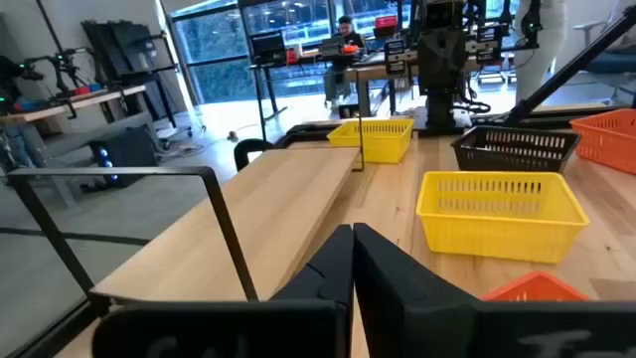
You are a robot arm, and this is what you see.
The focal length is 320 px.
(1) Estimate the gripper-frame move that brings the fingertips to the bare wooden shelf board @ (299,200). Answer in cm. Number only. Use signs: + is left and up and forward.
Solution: (4.1, -12.0, 31.4)
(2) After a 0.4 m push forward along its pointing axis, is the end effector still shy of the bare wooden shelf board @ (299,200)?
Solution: no
